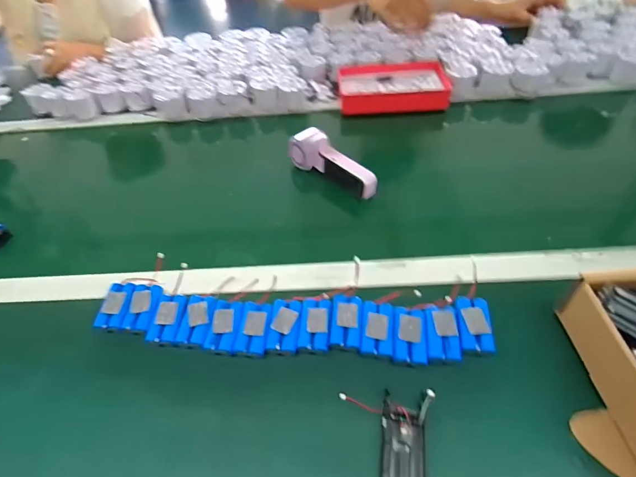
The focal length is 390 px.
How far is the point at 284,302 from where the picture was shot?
493 mm

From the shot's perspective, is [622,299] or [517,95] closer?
[622,299]

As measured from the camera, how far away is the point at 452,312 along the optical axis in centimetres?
47.5

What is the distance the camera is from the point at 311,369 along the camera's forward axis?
448mm

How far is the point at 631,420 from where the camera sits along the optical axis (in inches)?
15.00

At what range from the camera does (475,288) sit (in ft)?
1.627

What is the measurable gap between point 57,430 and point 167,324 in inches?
6.27

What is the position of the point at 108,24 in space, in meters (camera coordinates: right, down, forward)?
(-0.598, -0.607, 1.082)

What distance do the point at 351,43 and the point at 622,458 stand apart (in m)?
0.873

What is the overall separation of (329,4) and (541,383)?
840mm

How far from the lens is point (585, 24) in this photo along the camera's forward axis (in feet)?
3.101

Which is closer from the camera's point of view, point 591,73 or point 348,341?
point 348,341

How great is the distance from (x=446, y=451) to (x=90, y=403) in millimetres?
395

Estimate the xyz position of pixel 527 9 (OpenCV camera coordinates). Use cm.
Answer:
(53.4, -58.6, 104.6)

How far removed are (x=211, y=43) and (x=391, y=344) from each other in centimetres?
87.6

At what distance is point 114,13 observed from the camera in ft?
3.520

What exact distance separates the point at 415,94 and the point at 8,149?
126.1cm

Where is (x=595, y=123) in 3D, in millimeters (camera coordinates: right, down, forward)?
(661, -275, 990)

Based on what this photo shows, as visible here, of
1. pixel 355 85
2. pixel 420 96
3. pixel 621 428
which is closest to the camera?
pixel 621 428

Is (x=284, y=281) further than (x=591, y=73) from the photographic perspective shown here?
No

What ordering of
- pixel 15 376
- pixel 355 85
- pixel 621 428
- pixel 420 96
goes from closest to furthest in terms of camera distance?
pixel 621 428
pixel 15 376
pixel 420 96
pixel 355 85

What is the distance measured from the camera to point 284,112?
31.80 inches

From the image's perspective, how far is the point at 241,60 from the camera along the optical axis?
0.900 metres
